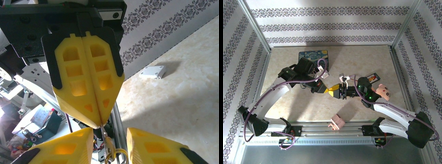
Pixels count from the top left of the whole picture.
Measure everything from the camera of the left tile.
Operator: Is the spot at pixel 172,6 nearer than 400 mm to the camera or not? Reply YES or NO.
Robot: NO.
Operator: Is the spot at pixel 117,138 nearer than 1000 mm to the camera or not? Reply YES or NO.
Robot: YES.
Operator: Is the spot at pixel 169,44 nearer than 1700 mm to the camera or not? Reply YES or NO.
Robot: YES.
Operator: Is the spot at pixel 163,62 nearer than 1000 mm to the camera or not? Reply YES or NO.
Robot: YES.
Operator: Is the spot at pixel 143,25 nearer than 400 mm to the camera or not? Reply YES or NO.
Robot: NO.
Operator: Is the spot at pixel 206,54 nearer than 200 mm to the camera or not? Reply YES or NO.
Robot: NO.
